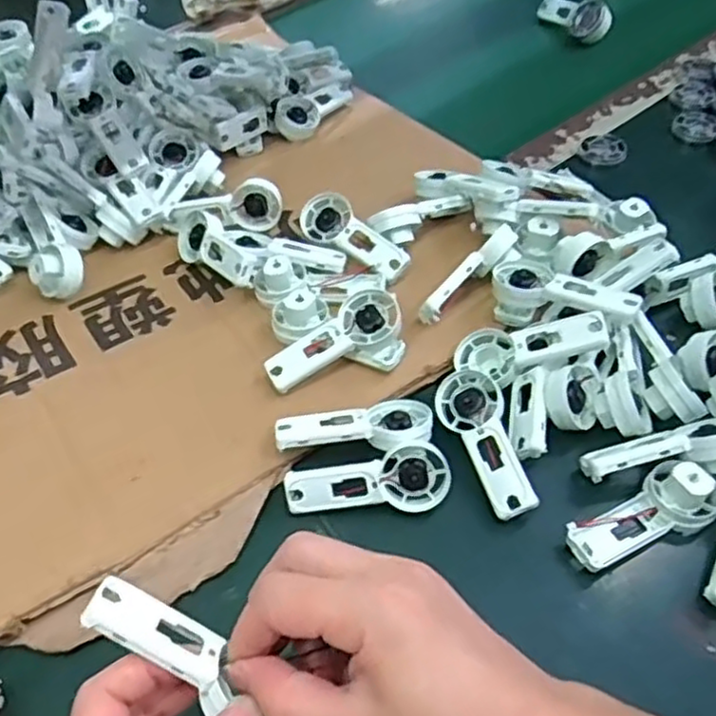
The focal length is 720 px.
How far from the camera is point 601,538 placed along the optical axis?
39.8 cm

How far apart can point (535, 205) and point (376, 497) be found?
9.60 inches

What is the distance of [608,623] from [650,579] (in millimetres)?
37

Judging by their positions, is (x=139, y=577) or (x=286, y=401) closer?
(x=139, y=577)

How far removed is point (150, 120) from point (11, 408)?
281 millimetres

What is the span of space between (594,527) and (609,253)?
198mm

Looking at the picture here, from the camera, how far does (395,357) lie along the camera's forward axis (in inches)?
18.51

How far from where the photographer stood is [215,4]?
2.766 feet

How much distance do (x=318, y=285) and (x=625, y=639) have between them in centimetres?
30.0

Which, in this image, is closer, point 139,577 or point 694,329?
point 139,577

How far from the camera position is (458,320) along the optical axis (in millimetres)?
496

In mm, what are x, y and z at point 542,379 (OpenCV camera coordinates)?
(114, 13, 446)

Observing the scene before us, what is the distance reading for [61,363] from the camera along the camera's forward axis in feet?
1.59

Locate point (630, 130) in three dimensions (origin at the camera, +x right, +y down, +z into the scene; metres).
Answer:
(0.243, -0.203, 0.658)

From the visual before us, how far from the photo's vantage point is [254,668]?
271 millimetres

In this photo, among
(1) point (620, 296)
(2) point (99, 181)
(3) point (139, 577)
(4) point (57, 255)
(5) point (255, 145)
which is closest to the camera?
(3) point (139, 577)

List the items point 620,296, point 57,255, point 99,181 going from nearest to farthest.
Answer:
point 620,296 < point 57,255 < point 99,181

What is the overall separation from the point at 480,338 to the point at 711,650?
21.7 centimetres

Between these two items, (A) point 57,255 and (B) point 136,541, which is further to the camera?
(A) point 57,255

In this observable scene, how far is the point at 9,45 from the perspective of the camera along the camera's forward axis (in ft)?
2.07

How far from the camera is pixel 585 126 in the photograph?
0.67 m

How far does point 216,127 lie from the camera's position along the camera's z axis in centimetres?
62.8

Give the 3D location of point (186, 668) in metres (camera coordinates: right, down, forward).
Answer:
(-0.067, 0.120, 0.273)
